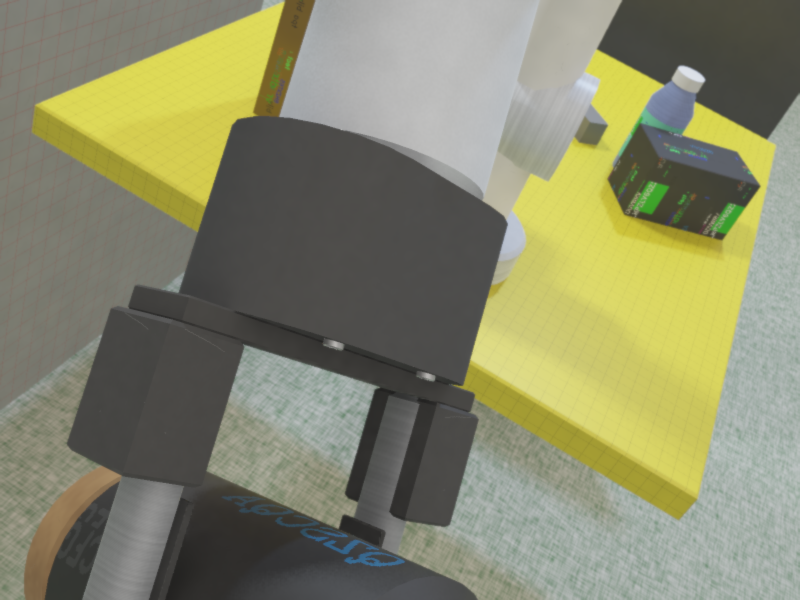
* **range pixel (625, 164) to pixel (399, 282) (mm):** 800
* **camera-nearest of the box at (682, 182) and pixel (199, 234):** pixel (199, 234)
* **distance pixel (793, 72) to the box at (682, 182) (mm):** 621
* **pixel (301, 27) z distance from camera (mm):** 787
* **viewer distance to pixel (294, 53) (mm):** 802
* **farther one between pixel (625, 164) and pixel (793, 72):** pixel (793, 72)
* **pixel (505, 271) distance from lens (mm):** 764
